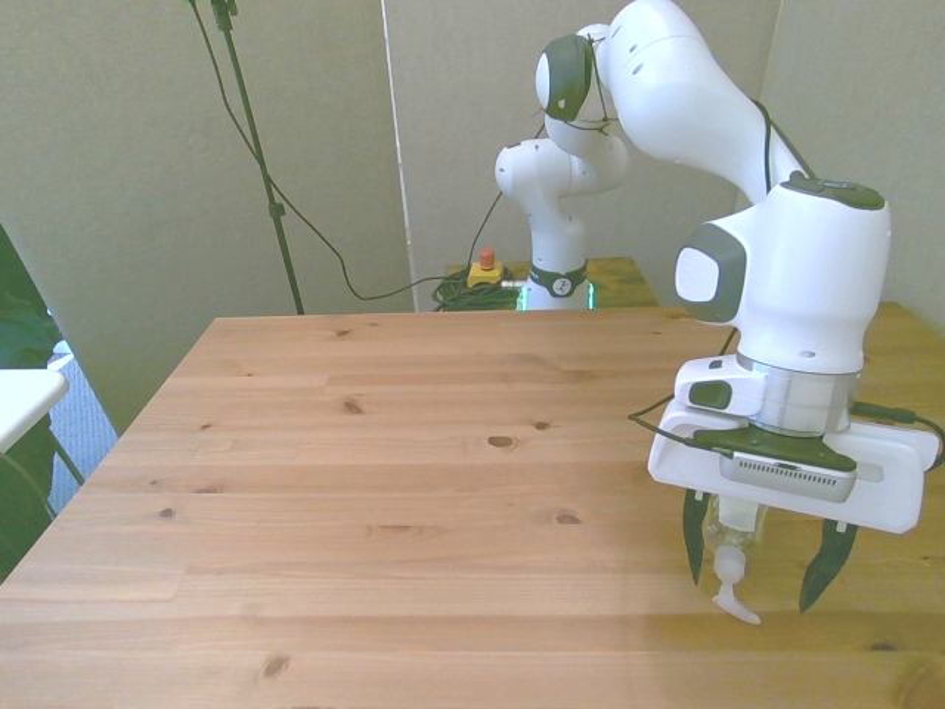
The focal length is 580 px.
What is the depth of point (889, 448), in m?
0.425
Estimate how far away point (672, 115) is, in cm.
58.3
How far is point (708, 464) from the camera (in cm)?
48.4
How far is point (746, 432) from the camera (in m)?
0.465
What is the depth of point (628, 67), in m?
0.608
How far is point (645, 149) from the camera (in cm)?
63.3
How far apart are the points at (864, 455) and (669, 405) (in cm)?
14.2
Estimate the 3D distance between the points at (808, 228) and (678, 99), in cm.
24.5
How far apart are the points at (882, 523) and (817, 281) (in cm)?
19.8
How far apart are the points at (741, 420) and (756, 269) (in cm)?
11.9
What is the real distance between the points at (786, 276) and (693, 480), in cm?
18.6
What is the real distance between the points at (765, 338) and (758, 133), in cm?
26.0
